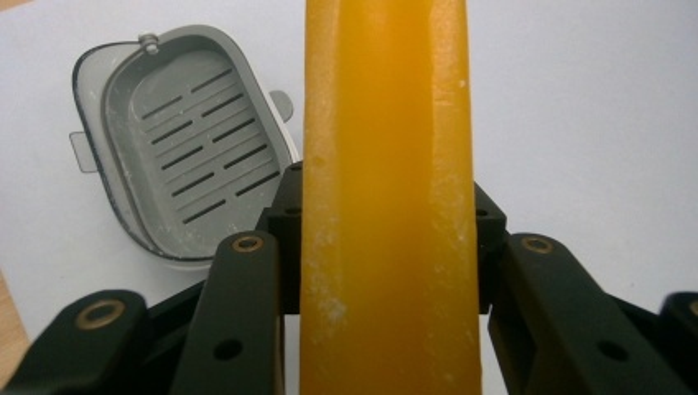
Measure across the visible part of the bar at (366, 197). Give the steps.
Physical size ≈ 3.6 cm
Opposite edges: (302, 197), (474, 197)
Size in the image = 474 - 302 = 172 px
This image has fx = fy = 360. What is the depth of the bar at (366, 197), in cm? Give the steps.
Depth = focal length * physical size / size in the image = 360 * 3.6 / 172 = 7.5 cm
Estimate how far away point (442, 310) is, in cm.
6.9
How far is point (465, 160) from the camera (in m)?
0.073
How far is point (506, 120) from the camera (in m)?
0.254
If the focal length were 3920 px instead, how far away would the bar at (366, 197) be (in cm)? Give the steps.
Depth = focal length * physical size / size in the image = 3920 * 3.6 / 172 = 82.0 cm
